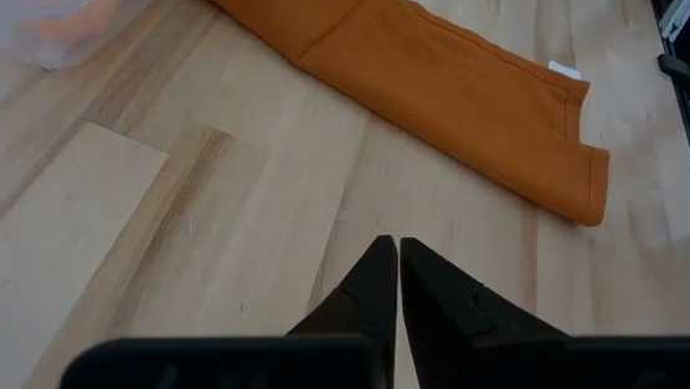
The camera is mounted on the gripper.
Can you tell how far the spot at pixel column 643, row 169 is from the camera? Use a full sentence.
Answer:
Measured from the camera, the spot at pixel column 643, row 169 is 35.6 cm away.
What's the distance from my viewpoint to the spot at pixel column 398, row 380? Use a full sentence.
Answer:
By my estimate, the spot at pixel column 398, row 380 is 20.1 cm from the camera.
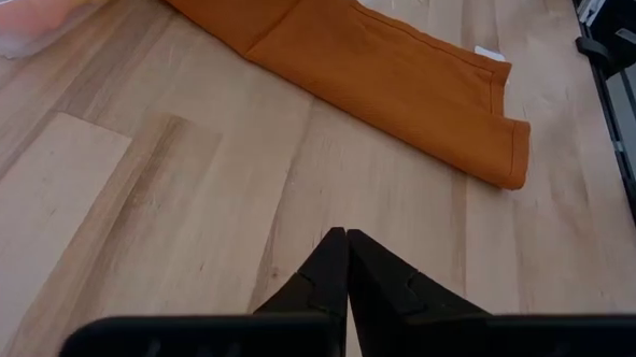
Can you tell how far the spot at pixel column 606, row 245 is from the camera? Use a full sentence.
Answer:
Measured from the camera, the spot at pixel column 606, row 245 is 31.1 cm away.
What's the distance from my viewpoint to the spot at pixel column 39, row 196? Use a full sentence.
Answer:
By my estimate, the spot at pixel column 39, row 196 is 17.1 cm from the camera.
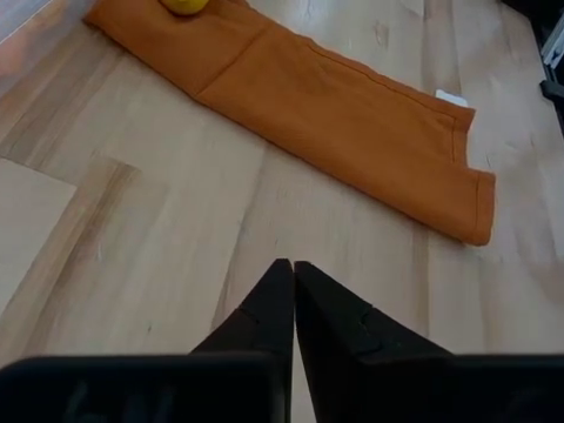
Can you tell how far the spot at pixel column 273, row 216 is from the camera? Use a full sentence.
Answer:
Measured from the camera, the spot at pixel column 273, row 216 is 24.5 cm away.
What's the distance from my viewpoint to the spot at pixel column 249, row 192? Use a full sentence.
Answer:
By my estimate, the spot at pixel column 249, row 192 is 24.6 cm from the camera.
